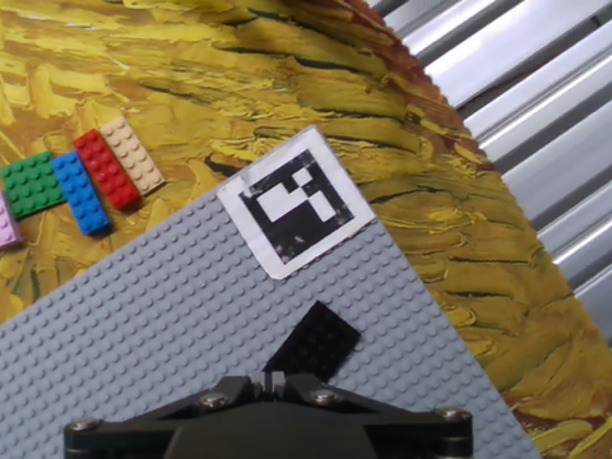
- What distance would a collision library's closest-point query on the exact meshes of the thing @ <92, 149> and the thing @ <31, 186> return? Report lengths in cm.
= 1.6
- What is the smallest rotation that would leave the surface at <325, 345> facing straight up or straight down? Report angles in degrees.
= 1
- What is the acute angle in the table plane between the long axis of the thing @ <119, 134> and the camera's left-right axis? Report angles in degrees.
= 57
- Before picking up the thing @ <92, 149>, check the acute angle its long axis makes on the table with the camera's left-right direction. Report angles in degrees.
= 56
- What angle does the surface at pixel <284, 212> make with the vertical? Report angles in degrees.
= 89
